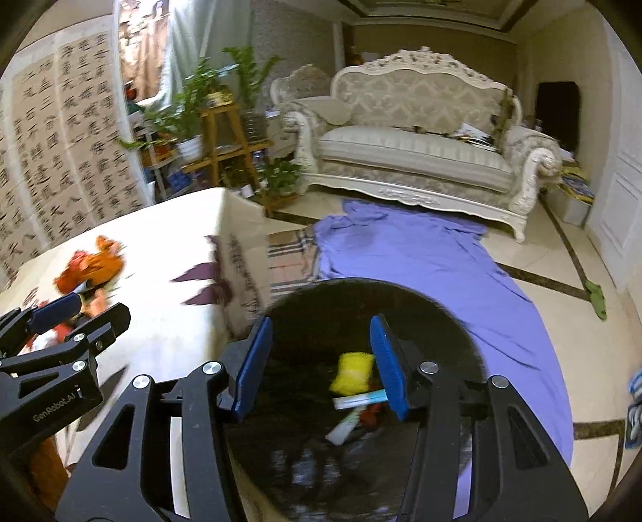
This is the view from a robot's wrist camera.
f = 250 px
The depth at the black trash bin at <321, 305> is 320 mm.
Judging by eye, the wooden stand at <225, 133> is 1262 mm from the camera.
The Euclidean distance from the ornate cream sofa at <421, 149> to the yellow wad at <353, 372> measures 1320 mm.
Looking at the yellow wad at <353, 372> and the purple cloth at <421, 261>, the one further back is the purple cloth.
Measured from the camera, the ornate cream sofa at <421, 149> is 1244 mm away.
Pixel <390, 351> lies at a distance from the wooden stand at <225, 133> of about 1536 mm.
Relative to the camera, pixel <165, 120> sits at a depth of 1036 mm.
Ranking pixel <424, 67> and pixel <516, 231> by depth, the farther comes out as pixel <424, 67>.
